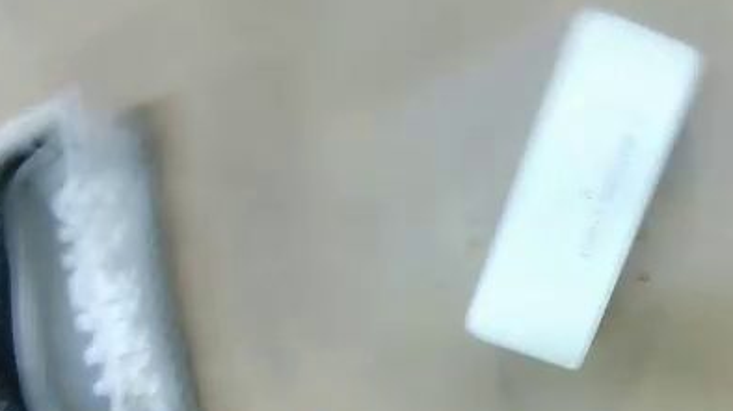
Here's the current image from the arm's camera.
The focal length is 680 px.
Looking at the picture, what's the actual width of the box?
Around 48 mm.
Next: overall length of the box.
Around 128 mm.
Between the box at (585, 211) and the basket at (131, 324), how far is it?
Around 243 mm.
